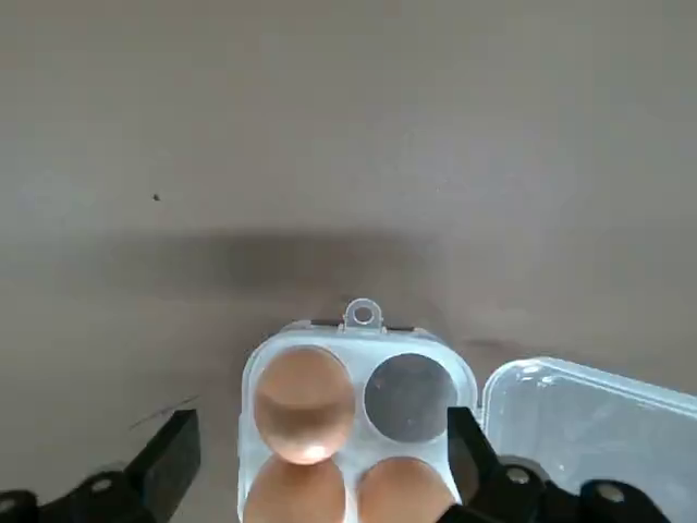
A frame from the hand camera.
Operator: Has pixel (114,64) got more than 33 centimeters of space between it and the camera?
Options: No | Yes
Robot: No
Operator: I'd like the distance from the camera to the carton at (361,326).
Options: 76.2 centimeters | 37.8 centimeters | 9.3 centimeters | 18.7 centimeters
Robot: 18.7 centimeters
Operator: What's the distance from my viewpoint to pixel (166,389)?
Options: 41.0 centimeters | 6.4 centimeters | 22.1 centimeters | 11.9 centimeters
Robot: 22.1 centimeters
Operator: Pixel (174,140): more than 40 centimeters from the lens or not?
Options: No | Yes
Robot: No
Operator: distance from camera to pixel (361,282)?
Options: 21.3 centimeters | 46.4 centimeters | 101.0 centimeters | 9.8 centimeters
Robot: 21.3 centimeters
